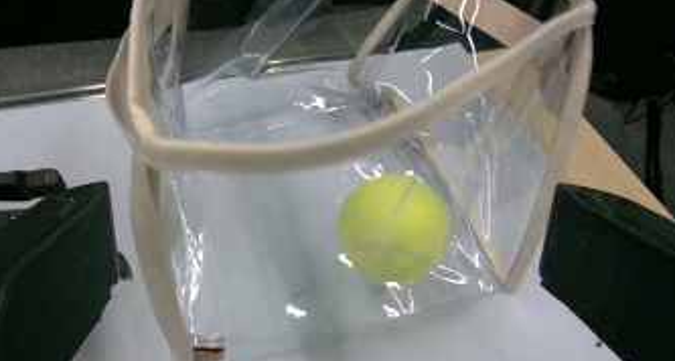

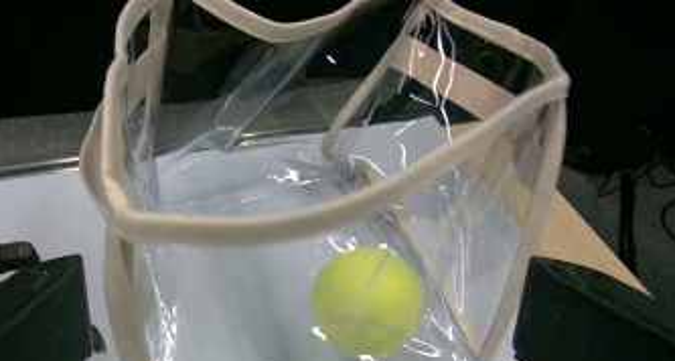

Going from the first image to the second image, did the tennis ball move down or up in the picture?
down
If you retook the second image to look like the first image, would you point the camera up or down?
down
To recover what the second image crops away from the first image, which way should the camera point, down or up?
down
